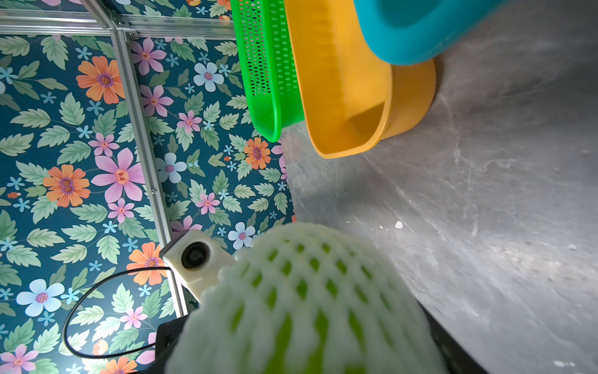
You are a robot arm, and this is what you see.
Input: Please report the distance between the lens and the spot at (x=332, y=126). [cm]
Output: ~29.1 centimetres
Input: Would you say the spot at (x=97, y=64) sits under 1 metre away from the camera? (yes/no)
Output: yes
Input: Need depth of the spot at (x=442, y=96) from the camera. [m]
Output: ~0.180 metres
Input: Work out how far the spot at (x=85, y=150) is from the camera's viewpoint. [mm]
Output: ~572 millimetres
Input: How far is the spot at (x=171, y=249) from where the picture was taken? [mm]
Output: ~174 millimetres
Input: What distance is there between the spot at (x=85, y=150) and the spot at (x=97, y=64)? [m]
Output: ~0.223 metres
